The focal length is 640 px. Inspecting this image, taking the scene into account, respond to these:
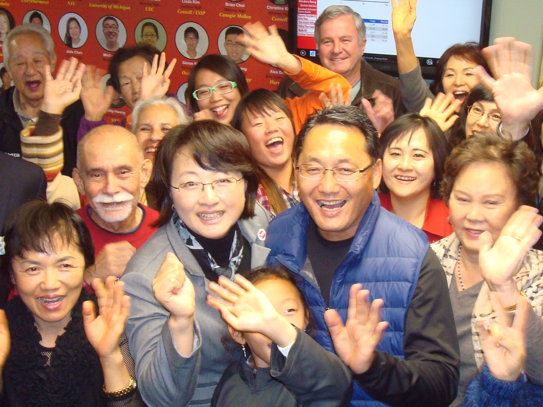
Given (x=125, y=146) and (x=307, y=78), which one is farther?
(x=307, y=78)

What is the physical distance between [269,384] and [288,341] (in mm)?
281

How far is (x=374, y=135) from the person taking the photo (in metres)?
2.05

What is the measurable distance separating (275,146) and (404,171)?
25.6 inches

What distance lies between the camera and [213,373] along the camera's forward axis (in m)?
1.92

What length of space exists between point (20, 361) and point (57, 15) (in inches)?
173

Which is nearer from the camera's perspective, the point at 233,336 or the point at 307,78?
the point at 233,336

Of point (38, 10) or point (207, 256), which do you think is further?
point (38, 10)

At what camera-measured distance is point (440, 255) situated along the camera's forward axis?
7.12 ft

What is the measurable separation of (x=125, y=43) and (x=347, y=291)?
4302mm

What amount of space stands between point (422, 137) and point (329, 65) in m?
1.42

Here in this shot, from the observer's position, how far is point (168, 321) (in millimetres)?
1767

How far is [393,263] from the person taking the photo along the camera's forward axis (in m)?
1.81

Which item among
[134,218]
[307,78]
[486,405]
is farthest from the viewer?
[307,78]

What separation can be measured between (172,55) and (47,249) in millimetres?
3764

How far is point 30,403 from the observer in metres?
1.90

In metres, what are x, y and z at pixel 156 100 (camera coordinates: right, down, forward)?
(-0.57, -0.51, 3.19)

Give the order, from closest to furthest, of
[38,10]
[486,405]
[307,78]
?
1. [486,405]
2. [307,78]
3. [38,10]

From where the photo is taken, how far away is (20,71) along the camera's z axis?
4062 millimetres

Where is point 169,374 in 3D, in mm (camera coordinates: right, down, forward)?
(-276, 463, 1733)

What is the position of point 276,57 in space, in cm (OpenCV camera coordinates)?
(3, -79, 346)

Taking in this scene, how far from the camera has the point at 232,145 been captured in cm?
202

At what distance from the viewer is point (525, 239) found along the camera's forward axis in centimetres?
181
